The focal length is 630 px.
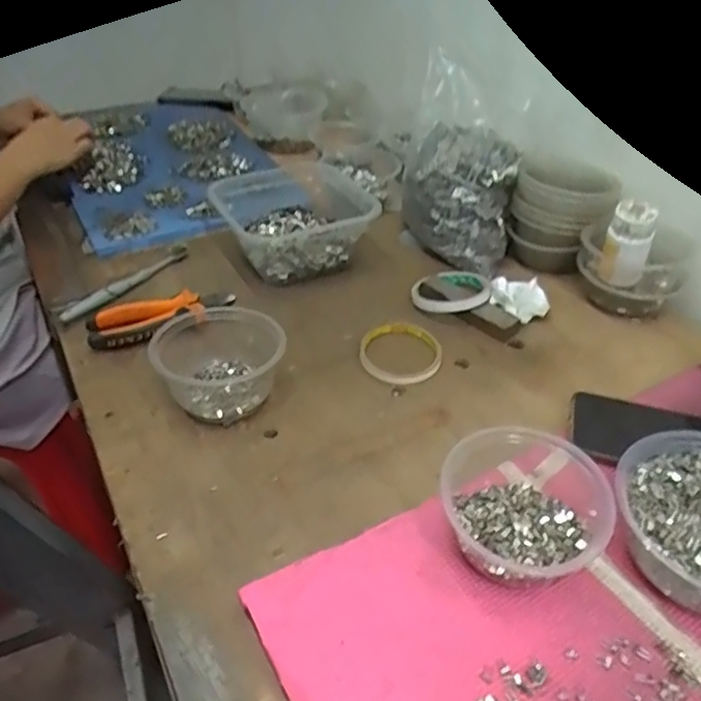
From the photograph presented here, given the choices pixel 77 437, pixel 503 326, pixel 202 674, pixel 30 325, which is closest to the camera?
pixel 202 674

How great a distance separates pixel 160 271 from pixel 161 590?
0.419 meters

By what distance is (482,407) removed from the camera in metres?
0.576

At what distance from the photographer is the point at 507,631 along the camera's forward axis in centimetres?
40.1

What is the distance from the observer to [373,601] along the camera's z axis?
16.41 inches

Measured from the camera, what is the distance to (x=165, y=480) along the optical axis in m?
0.512

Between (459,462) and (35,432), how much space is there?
29.51 inches

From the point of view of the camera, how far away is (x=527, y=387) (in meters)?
0.604

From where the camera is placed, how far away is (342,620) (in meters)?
0.406

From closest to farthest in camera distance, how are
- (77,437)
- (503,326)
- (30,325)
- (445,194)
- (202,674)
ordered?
(202,674) → (503,326) → (445,194) → (30,325) → (77,437)

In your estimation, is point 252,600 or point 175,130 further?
point 175,130

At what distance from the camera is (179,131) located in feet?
3.431

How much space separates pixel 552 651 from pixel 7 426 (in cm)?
82.5

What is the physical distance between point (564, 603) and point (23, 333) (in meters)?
0.784

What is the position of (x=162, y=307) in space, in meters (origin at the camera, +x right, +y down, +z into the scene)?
(-0.195, -0.045, 0.652)

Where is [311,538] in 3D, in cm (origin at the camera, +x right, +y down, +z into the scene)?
(-2.9, 13.8, 46.2)

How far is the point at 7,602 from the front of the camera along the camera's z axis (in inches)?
42.89

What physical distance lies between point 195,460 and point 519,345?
345 mm

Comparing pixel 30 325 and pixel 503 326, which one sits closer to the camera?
pixel 503 326

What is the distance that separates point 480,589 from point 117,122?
1.049 m

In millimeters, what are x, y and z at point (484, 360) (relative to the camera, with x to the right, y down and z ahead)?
(135, 10, 633)

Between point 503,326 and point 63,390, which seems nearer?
point 503,326

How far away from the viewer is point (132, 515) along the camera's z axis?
0.482 meters
